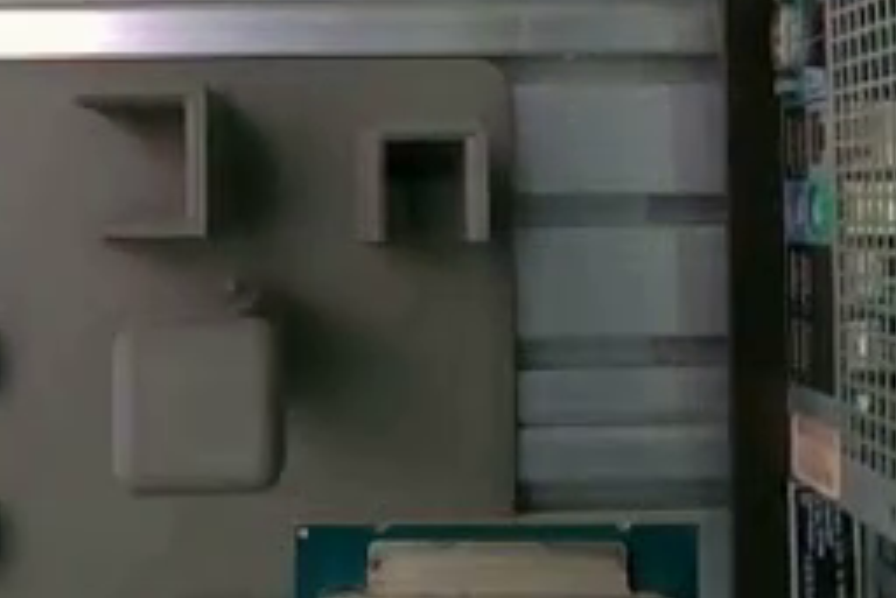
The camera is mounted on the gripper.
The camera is 38cm above the work surface.
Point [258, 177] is 0cm above the work surface.
